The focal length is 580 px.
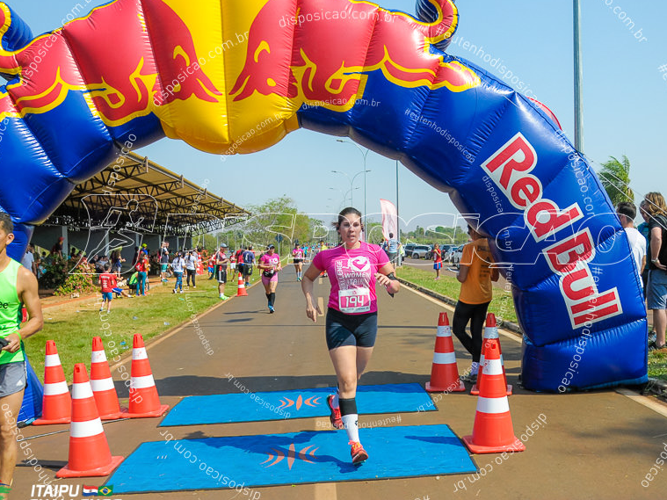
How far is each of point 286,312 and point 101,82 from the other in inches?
409

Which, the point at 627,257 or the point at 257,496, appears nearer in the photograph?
the point at 257,496

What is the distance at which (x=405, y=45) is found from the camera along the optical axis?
21.0 ft

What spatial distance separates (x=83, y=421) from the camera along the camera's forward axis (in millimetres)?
4740

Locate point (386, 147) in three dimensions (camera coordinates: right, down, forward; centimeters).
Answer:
(60, -116, 662)

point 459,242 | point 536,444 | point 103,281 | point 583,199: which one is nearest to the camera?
point 536,444

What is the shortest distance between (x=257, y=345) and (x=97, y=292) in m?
13.6

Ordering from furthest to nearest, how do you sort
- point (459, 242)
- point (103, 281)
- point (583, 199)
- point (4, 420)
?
1. point (103, 281)
2. point (459, 242)
3. point (583, 199)
4. point (4, 420)

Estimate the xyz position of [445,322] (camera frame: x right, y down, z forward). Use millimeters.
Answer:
(1330, 853, 6857)

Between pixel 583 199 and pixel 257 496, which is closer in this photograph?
pixel 257 496

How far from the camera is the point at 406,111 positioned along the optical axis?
21.1ft

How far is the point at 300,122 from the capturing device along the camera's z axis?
22.4ft

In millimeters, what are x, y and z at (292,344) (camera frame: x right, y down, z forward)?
(-749, 1727, 10588)

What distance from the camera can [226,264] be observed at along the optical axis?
2098 cm

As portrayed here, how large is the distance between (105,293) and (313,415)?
12202 millimetres

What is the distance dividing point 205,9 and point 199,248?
3734 centimetres

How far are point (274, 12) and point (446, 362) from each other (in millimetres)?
4356

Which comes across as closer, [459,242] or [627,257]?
[627,257]

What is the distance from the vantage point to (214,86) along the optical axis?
6.58 m

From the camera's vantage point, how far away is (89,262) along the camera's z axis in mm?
22690

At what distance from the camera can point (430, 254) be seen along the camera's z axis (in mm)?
34692

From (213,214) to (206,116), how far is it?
111ft

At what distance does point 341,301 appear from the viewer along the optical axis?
16.2 feet
